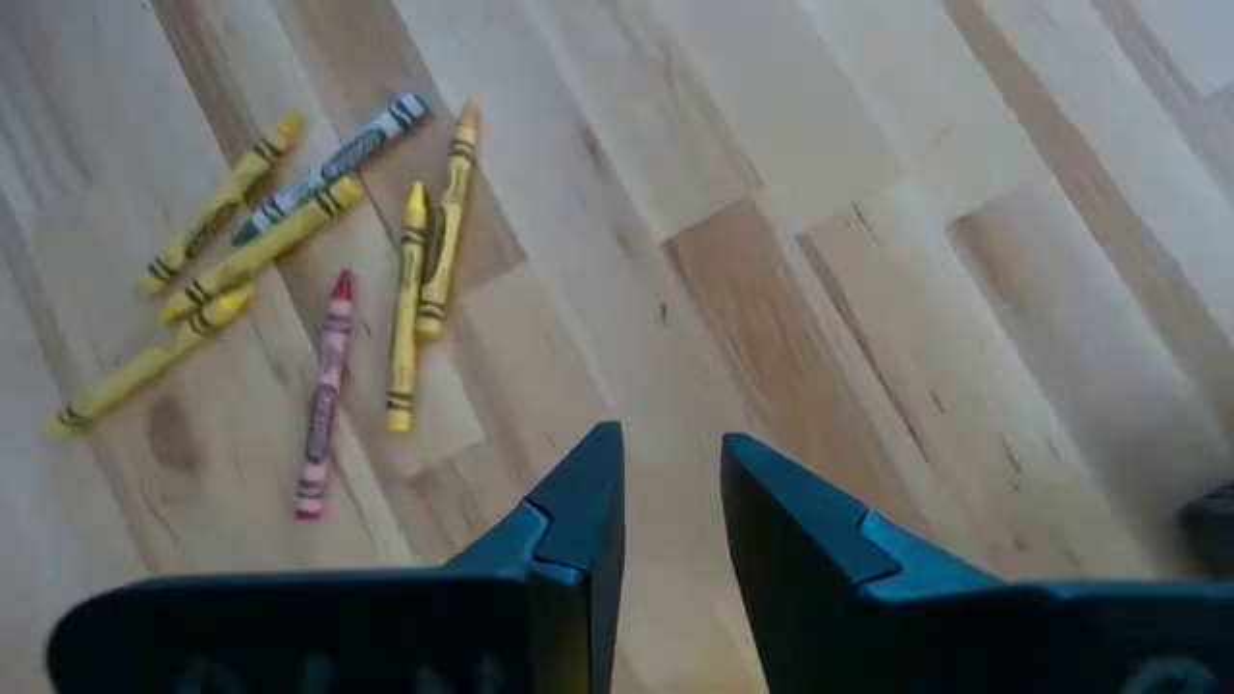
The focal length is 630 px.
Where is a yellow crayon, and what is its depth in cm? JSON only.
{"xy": [259, 160], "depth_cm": 23.9}
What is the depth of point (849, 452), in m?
0.217
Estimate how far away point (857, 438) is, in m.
0.217
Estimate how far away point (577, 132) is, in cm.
23.5
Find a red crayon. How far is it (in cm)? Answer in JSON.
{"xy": [336, 330], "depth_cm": 23.1}
